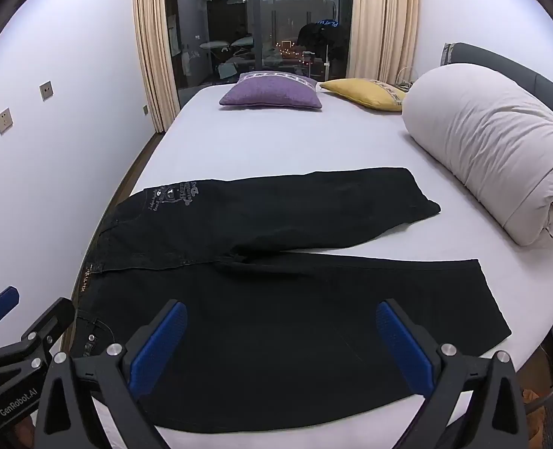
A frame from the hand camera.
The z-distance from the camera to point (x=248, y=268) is 31.6 centimetres.
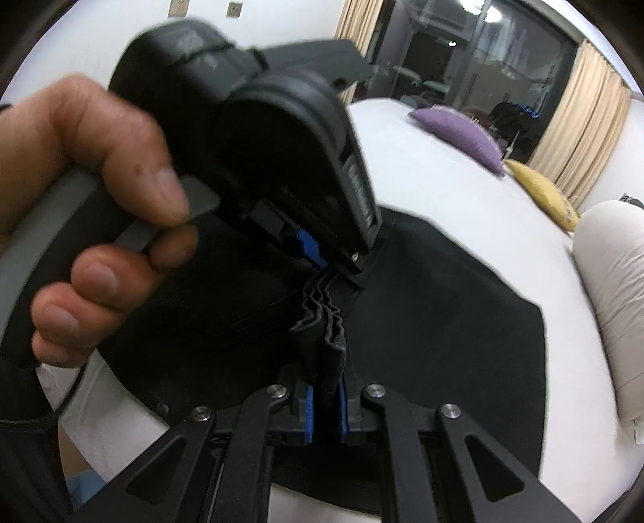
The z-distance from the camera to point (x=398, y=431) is 6.0 centimetres.
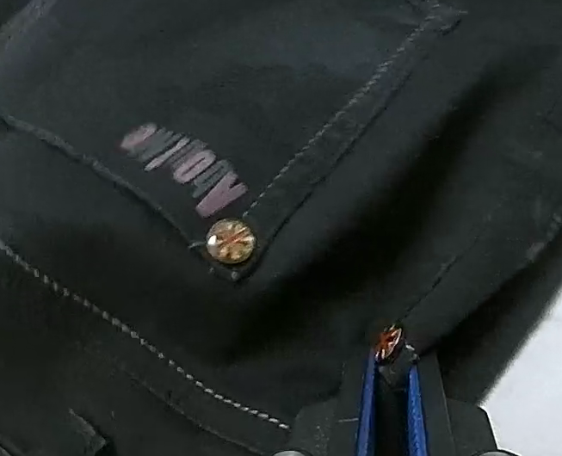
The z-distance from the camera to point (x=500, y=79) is 13.8 centimetres.
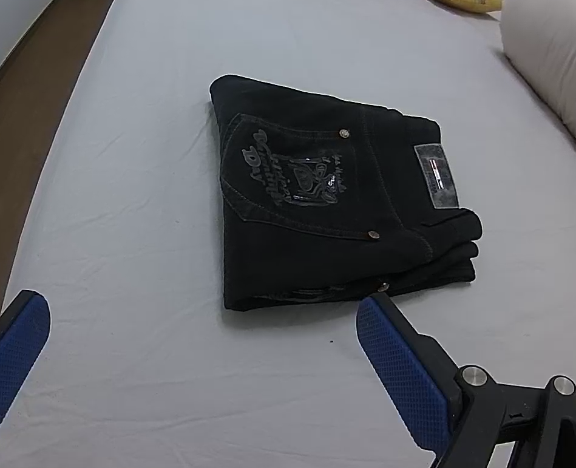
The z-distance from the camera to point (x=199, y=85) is 42.2 centimetres.
